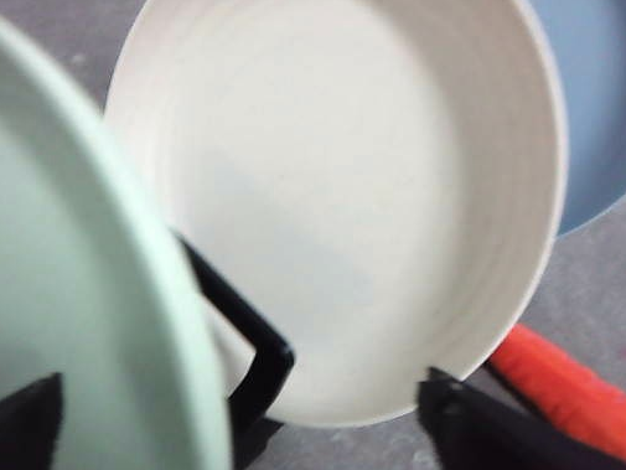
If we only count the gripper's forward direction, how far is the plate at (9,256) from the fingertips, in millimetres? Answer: around 39 mm
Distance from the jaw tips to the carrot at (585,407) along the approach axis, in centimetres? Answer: around 12.5 cm
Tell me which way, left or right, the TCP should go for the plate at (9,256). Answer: left
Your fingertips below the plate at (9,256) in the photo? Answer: yes
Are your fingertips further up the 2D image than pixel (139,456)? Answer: yes
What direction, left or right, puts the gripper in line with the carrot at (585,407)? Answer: right
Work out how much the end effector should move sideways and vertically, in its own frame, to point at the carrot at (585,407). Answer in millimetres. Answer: right: 170 mm / down: 88 mm
